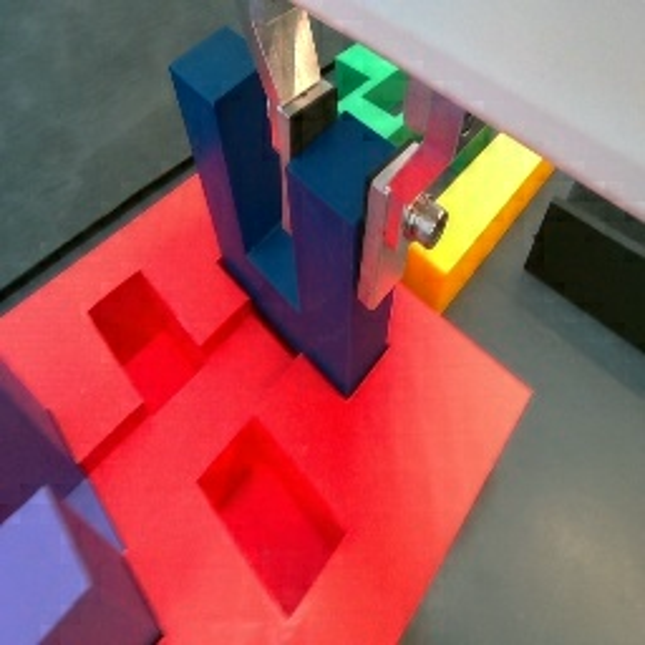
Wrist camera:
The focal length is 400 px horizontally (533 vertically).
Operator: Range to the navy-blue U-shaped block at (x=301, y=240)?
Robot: 0.153 m
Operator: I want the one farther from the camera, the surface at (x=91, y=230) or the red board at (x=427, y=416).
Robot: the surface at (x=91, y=230)
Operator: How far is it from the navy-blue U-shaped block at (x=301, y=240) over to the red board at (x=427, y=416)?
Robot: 0.086 m
